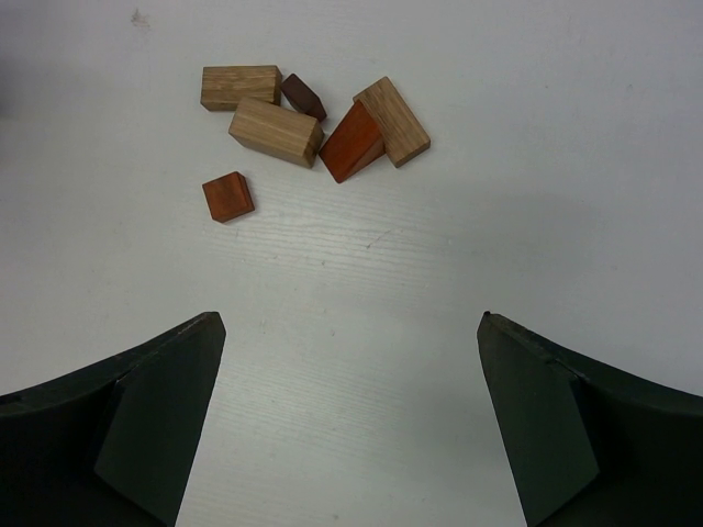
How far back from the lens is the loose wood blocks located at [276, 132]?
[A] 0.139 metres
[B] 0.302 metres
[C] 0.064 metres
B
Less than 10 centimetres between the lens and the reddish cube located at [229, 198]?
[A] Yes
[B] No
B
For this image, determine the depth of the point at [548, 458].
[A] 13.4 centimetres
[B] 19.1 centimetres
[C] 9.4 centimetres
C
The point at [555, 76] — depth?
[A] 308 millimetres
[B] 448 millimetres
A
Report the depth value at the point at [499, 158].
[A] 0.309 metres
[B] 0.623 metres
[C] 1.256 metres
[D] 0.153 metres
A
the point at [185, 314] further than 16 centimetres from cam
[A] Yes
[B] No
A
